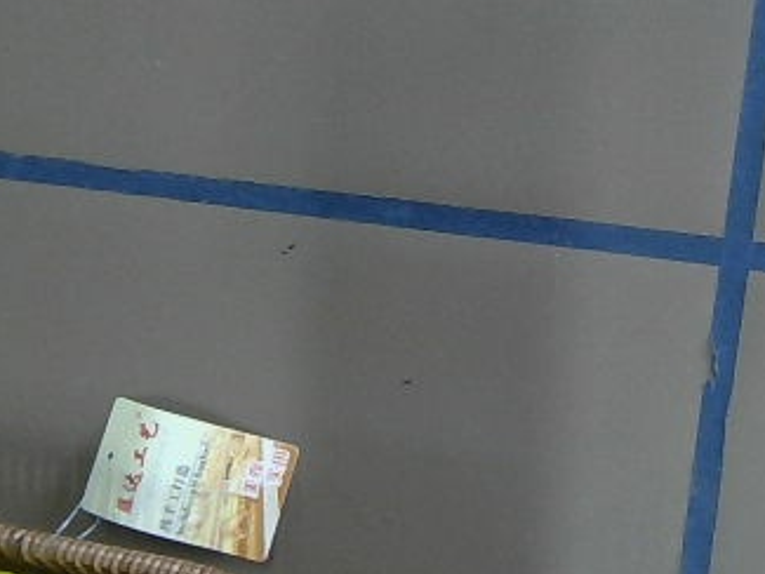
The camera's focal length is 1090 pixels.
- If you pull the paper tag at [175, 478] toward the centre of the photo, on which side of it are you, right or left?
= right
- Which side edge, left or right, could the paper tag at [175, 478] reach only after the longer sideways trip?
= right
